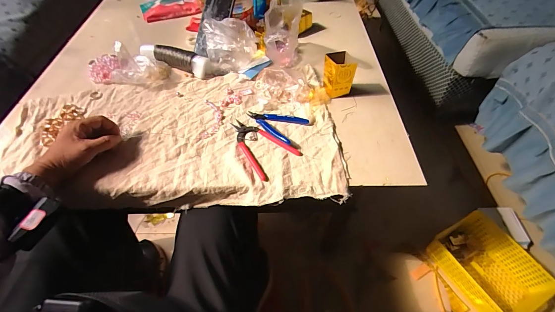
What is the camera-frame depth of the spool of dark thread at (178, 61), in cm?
65.7
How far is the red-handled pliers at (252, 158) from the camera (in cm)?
52.4
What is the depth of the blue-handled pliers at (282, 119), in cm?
56.0
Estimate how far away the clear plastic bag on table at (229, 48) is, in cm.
63.1
